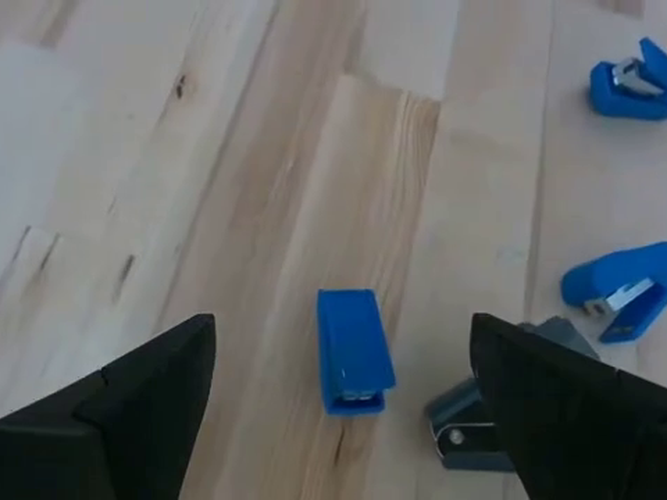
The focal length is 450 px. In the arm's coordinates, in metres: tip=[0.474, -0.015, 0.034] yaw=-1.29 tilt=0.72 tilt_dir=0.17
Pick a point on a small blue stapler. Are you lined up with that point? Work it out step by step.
Small blue stapler: at (353, 352)
Going straight down, the gripper lands at: (333, 346)
Gap right in the picture ≈ 0.005 m
Gap up in the picture ≈ -0.001 m
Picture right, in the arm's axes = (cos(yaw), sin(yaw)) = (cos(-1.29), sin(-1.29)) = (0.277, -0.961)
Picture up, in the arm's axes = (-sin(yaw), cos(yaw)) = (0.961, 0.277)
Move = gap right · picture right + gap up · picture up = 0.005 · (0.277, -0.961) + (-0.001) · (0.961, 0.277) = (0.000, -0.005) m
Goal = tip + move = (0.474, -0.015) + (0.000, -0.005) = (0.474, -0.020) m
Length of the move = √(0.000² + (-0.005)²) = 0.005 m
Lined up (within 0.02 m)? 0.005 < 0.02, so yes
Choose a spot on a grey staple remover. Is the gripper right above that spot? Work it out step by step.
Grey staple remover: at (467, 418)
Going straight down, the gripper lands at: (333, 346)
Gap right in the picture ≈ 0.041 m
Gap up in the picture ≈ -0.019 m
Picture right, in the arm's axes = (cos(yaw), sin(yaw)) = (cos(-1.29), sin(-1.29)) = (0.277, -0.961)
Picture up, in the arm's axes = (-sin(yaw), cos(yaw)) = (0.961, 0.277)
Move = gap right · picture right + gap up · picture up = 0.041 · (0.277, -0.961) + (-0.019) · (0.961, 0.277) = (-0.007, -0.045) m
Goal = tip + move = (0.474, -0.015) + (-0.007, -0.045) = (0.467, -0.060) m
Length of the move = √((-0.007)² + (-0.045)²) = 0.046 m
Lined up (within 0.02 m)? 0.046 ≥ 0.02, so no
